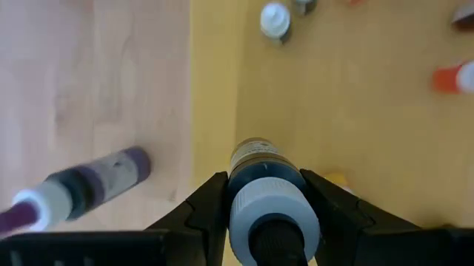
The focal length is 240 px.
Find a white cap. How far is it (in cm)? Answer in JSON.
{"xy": [274, 18], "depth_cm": 13.5}
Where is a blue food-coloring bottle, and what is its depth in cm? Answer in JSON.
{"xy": [264, 184], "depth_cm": 7.7}
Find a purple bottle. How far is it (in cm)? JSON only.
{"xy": [88, 184], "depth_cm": 15.5}
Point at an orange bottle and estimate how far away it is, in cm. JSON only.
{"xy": [455, 77], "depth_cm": 14.2}
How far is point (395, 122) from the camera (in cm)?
16.4
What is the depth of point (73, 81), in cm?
22.4
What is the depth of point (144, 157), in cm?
20.9
